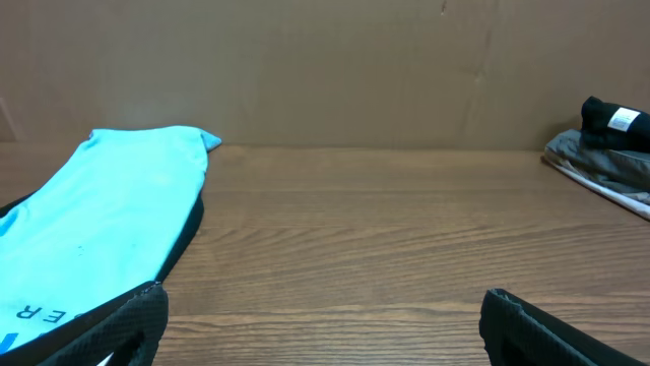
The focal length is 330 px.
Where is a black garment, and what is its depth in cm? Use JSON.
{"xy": [601, 136], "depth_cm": 53.8}
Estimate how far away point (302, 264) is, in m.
0.35
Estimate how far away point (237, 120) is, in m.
0.59
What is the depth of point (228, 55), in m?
0.54
